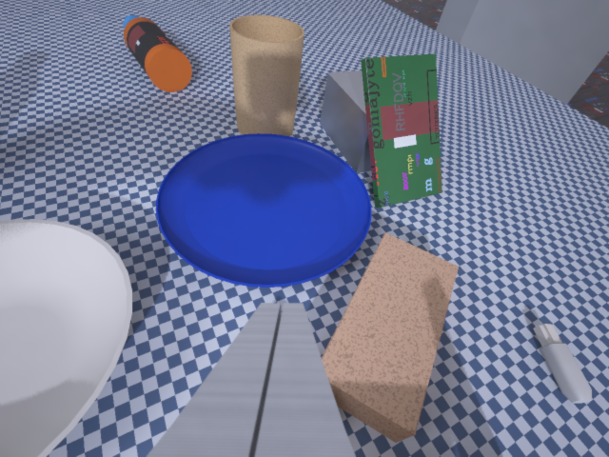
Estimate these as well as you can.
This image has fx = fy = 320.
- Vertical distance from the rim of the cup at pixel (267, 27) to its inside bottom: 4 inches
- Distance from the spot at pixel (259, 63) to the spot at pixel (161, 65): 6 inches
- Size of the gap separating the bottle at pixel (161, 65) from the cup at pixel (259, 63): 4 inches
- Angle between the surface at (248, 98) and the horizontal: 89°
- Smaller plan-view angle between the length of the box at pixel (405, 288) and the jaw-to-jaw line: 63°
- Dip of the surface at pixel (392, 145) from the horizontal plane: 51°
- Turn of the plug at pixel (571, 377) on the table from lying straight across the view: 89°
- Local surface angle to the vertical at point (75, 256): 43°
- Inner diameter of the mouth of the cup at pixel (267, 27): 3 inches
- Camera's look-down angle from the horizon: 49°
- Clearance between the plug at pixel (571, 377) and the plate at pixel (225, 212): 6 inches
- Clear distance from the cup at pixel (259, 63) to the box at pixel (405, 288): 7 inches
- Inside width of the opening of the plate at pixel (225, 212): 7 inches
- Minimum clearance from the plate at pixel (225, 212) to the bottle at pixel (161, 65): 5 inches
